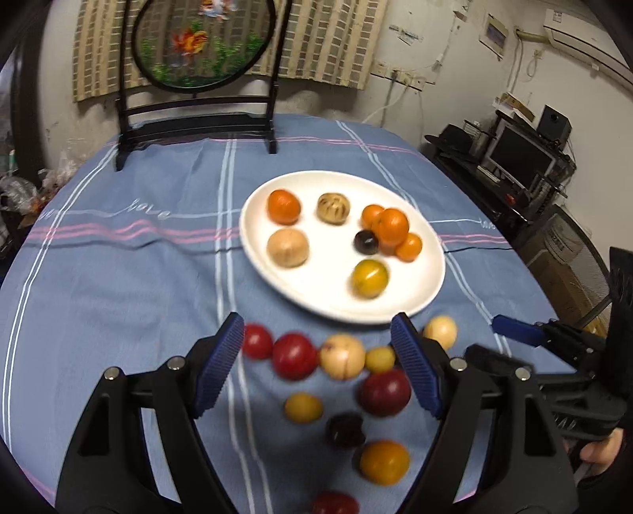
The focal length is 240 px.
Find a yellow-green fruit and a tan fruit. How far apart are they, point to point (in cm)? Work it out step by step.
Yellow-green fruit: pixel (370, 278), depth ≈ 23.4 cm
Tan fruit: pixel (288, 248), depth ≈ 24.1 cm
Difference across the image ≈ 8.6 cm
Depth difference = 24.1 − 23.4 = 0.7 cm
Distance = √(difference across the image² + depth difference²) = √(8.6² + 0.7²) = 8.6 cm
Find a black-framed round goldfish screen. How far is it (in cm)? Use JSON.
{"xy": [198, 59], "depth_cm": 32.8}
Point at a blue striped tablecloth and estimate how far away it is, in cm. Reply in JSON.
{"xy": [119, 297], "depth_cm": 18.9}
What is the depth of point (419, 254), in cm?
29.0
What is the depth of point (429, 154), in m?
1.30
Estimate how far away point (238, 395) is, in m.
0.16
